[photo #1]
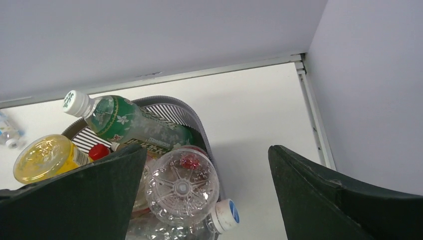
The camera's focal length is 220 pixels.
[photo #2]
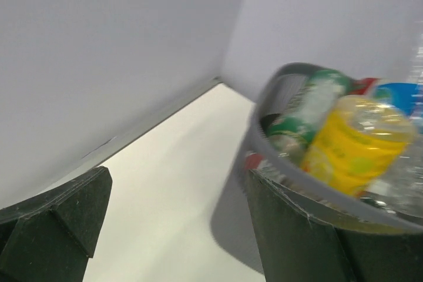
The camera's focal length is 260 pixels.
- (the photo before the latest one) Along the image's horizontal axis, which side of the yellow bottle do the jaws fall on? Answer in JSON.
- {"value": "right"}
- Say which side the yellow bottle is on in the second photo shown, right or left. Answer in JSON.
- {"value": "right"}
